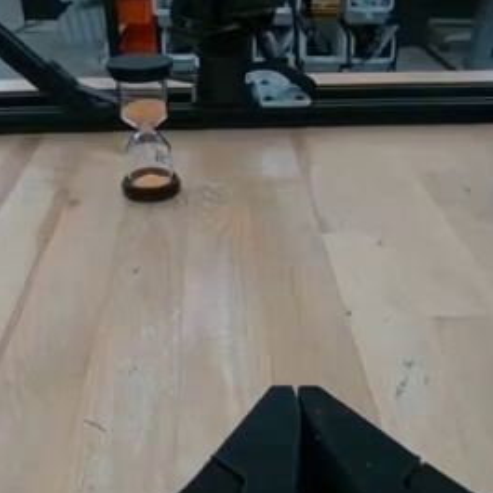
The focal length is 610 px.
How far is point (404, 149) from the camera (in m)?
0.546
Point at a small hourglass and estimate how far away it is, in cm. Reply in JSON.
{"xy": [140, 71], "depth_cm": 41.5}
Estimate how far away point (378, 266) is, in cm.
38.8
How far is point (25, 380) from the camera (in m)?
0.307
